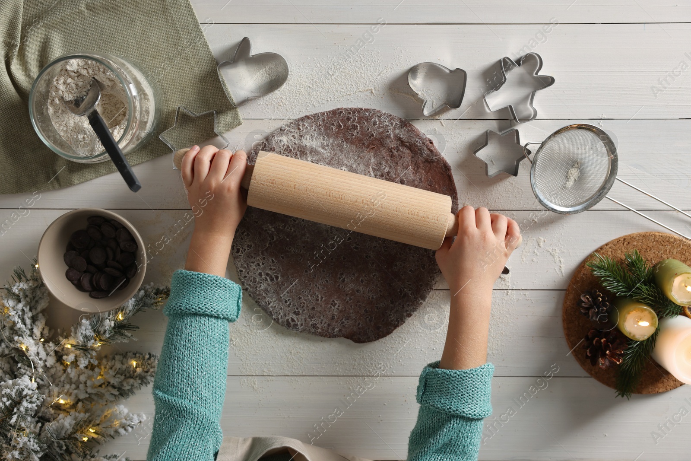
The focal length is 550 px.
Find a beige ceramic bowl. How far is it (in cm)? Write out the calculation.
Location: (58, 266)
Edge pixels: (46, 229), (125, 300)
Size in the image = sqrt((125 - 46)**2 + (300 - 229)**2) = 106 px
Physical size ~ 13.1 cm
Depth = focal length * physical size / size in the image = 550 * 13.1 / 106 = 68.0 cm
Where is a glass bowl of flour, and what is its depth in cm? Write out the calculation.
Location: (112, 106)
Edge pixels: (29, 104), (156, 106)
Size in the image = sqrt((156 - 29)**2 + (106 - 104)**2) = 127 px
Physical size ~ 15.7 cm
Depth = focal length * physical size / size in the image = 550 * 15.7 / 127 = 68.0 cm
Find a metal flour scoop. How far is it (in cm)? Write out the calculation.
Location: (103, 132)
Edge pixels: (83, 96), (137, 190)
Size in the image = sqrt((137 - 83)**2 + (190 - 96)**2) = 108 px
Physical size ~ 12.0 cm
Depth = focal length * physical size / size in the image = 550 * 12.0 / 108 = 61.1 cm
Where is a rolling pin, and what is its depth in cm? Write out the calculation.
Location: (347, 201)
Edge pixels: (172, 160), (458, 226)
Size in the image = sqrt((458 - 172)**2 + (226 - 160)**2) = 294 px
Physical size ~ 32.9 cm
Depth = focal length * physical size / size in the image = 550 * 32.9 / 294 = 61.5 cm
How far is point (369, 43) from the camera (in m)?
0.713
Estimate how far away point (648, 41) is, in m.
0.715
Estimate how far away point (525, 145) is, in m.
0.710
